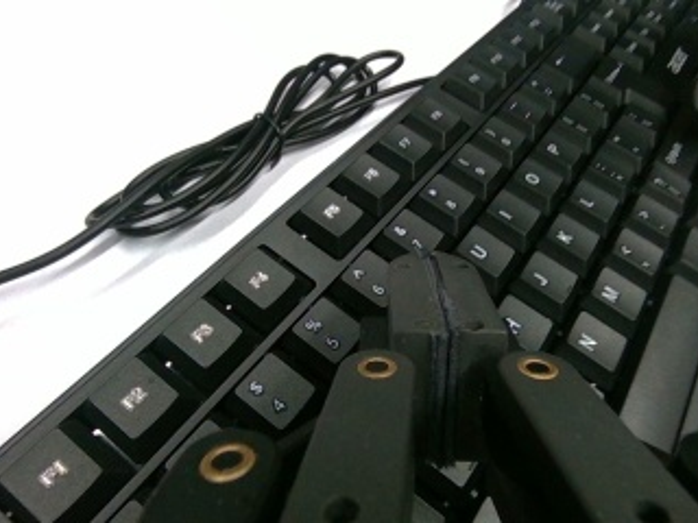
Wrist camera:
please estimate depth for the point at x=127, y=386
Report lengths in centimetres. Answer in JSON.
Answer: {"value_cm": 11}
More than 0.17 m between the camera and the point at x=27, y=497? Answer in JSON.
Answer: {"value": false}
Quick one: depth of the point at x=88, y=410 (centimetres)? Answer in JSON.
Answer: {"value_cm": 10}
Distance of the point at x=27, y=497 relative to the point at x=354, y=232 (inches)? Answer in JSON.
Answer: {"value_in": 4}
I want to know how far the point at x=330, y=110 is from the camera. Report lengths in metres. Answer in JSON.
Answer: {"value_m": 0.18}
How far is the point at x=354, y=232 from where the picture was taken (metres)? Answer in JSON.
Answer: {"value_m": 0.13}
